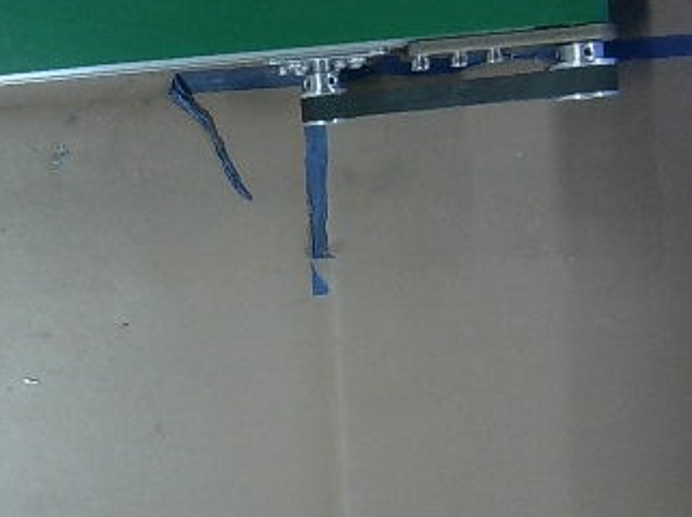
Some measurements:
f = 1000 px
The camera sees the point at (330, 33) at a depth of 0.387 m.
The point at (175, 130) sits 0.457 m from the camera.
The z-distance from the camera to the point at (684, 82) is 0.473 m.
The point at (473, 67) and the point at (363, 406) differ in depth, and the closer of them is the point at (473, 67).
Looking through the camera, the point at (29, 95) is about 0.450 m away.
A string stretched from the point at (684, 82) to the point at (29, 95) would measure 0.299 m.
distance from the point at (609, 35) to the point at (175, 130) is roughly 0.190 m
